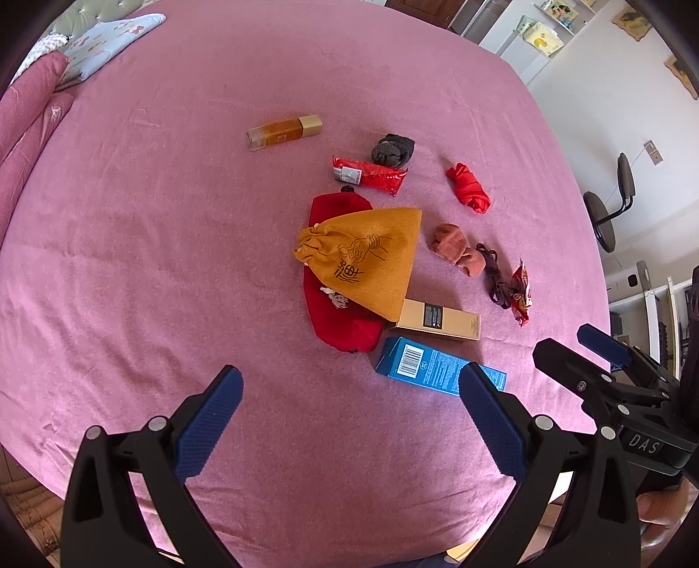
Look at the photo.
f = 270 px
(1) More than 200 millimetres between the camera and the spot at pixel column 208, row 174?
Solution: Yes
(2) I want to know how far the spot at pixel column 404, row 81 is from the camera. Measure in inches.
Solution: 19.3 inches
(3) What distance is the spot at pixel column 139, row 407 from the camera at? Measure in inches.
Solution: 9.0 inches
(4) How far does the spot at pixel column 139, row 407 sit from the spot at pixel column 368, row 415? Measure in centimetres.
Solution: 28.6 centimetres
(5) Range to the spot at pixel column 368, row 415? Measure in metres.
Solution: 0.296 metres
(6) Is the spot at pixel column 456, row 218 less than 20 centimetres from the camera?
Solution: No
